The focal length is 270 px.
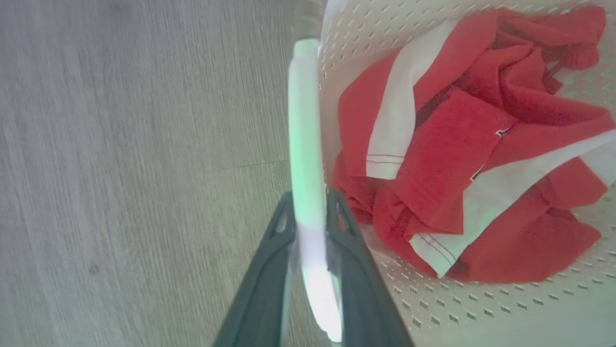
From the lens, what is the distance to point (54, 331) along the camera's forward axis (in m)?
0.276

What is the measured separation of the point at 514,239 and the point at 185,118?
296 millimetres

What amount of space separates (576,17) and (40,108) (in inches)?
18.20

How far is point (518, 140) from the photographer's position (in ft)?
0.517

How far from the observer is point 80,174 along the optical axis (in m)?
0.260

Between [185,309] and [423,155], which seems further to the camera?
[185,309]

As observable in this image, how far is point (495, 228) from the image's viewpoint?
18.4 cm

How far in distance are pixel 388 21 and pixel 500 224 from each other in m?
0.162

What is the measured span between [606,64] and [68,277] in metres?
0.521

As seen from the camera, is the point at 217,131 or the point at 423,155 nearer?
the point at 423,155

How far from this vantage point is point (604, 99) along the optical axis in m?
0.190

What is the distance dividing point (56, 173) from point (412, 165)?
1.063 feet

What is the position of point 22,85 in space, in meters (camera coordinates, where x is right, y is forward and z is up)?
(-0.273, 0.249, 0.084)

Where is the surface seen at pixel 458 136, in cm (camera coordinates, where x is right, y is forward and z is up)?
(9.8, 16.8, 2.4)

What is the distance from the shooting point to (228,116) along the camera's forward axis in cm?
26.1

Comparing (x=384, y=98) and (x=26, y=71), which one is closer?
(x=384, y=98)

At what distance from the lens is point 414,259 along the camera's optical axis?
0.191m

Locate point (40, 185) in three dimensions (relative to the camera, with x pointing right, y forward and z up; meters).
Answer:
(-0.259, 0.259, -0.011)

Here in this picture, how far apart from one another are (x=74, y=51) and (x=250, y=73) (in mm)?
167

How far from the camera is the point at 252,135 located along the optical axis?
26.4 cm

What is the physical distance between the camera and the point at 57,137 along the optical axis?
255mm
